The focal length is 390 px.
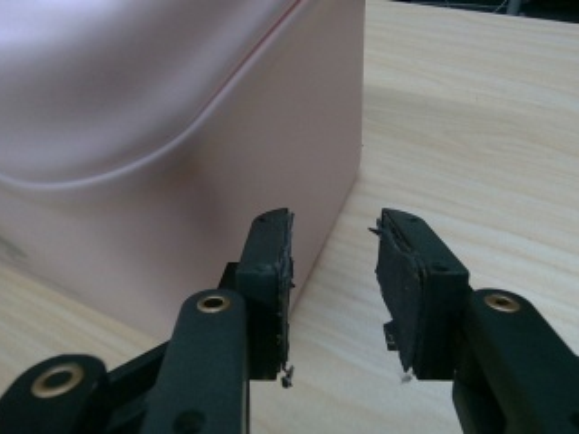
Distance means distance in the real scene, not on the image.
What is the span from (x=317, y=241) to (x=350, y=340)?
0.049m

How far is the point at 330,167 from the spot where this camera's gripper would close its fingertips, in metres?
0.079

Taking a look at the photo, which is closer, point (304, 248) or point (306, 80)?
point (306, 80)

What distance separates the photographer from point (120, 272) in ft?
0.334

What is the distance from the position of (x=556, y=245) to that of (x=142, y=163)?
0.649 feet

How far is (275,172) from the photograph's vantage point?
0.120 meters

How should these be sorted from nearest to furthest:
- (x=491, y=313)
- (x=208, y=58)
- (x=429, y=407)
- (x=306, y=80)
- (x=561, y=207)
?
1. (x=491, y=313)
2. (x=208, y=58)
3. (x=306, y=80)
4. (x=429, y=407)
5. (x=561, y=207)

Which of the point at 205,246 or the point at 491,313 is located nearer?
the point at 491,313

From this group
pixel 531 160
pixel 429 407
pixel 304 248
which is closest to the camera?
pixel 429 407

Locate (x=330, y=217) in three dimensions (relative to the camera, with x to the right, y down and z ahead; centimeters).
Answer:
(2.1, 0.0, 20.5)

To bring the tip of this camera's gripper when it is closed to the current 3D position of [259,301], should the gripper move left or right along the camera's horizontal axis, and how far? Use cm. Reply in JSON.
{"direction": "left", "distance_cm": 1.8}

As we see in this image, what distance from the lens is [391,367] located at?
0.166 metres

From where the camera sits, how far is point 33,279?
0.721 feet

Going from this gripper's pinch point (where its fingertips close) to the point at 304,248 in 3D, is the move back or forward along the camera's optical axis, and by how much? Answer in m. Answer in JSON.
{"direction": "forward", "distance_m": 0.070}

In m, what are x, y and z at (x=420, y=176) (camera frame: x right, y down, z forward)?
(0.078, -0.024, 0.231)

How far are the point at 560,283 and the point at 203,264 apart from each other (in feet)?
0.557

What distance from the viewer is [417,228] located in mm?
90

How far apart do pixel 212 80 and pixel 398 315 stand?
0.068 m

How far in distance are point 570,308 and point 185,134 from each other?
180 millimetres

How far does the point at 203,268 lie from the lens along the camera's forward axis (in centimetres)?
9.7

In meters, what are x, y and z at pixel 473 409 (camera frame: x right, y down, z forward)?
(0.032, 0.033, 0.067)

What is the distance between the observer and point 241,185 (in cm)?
9.5

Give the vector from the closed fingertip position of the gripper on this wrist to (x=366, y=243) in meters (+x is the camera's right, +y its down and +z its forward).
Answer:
(0.028, 0.007, 0.095)

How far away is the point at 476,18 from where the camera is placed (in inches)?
13.21

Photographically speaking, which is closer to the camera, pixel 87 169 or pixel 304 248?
pixel 87 169

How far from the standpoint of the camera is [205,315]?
6.7cm

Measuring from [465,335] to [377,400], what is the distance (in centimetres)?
10.3
